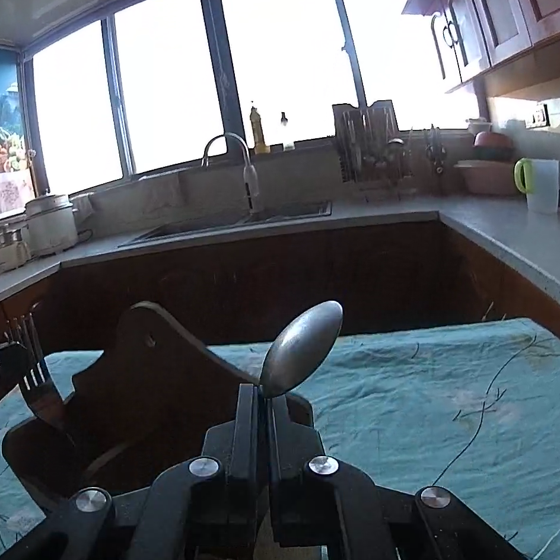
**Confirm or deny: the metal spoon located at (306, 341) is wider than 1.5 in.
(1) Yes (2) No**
2

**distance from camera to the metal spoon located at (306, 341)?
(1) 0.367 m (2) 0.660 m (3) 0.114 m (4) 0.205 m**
3

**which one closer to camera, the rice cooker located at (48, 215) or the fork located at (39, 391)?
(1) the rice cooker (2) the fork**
2

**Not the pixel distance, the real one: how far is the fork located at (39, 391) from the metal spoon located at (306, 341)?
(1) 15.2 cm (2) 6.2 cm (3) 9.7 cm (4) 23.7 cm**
1

